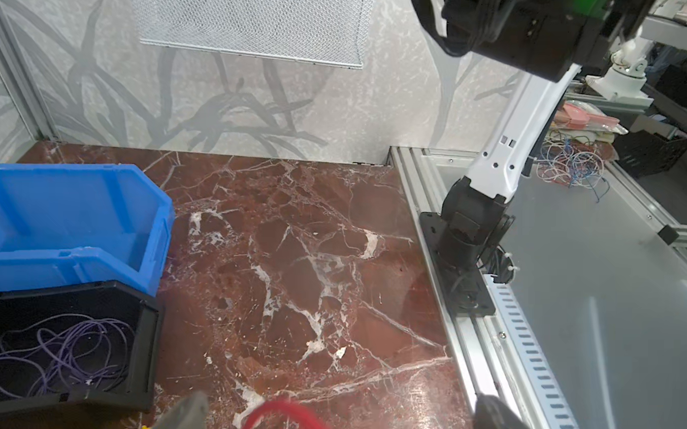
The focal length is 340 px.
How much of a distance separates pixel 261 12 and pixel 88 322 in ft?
1.608

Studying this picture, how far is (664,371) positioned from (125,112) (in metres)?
1.003

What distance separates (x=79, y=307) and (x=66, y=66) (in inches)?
19.47

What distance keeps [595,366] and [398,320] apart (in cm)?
27.2

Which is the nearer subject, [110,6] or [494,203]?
[494,203]

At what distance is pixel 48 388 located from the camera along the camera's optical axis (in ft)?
1.153

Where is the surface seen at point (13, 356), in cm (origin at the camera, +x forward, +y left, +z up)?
(36.4, 36.2, -14.6)

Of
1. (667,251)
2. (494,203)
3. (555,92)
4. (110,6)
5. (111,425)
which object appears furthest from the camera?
(667,251)

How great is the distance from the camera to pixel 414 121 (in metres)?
0.764

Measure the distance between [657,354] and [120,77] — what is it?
997 mm

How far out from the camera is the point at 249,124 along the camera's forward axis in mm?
737

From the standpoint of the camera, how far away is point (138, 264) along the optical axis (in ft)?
1.566

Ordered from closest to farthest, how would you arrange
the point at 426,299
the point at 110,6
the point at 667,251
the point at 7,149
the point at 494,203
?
the point at 494,203 < the point at 426,299 < the point at 110,6 < the point at 7,149 < the point at 667,251

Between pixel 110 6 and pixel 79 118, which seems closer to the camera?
pixel 110 6

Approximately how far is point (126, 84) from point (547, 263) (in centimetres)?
84.2

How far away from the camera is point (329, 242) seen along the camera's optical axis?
563 millimetres

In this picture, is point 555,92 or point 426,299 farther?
point 426,299

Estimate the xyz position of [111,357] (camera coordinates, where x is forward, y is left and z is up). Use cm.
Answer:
(38.5, 26.7, -15.4)

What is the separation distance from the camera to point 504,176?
43.7 centimetres

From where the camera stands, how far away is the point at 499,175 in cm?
44.1

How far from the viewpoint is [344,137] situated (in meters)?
0.774

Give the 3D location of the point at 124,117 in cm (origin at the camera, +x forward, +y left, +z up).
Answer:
(70.2, 45.4, 18.8)

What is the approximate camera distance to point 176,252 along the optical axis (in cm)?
50.6
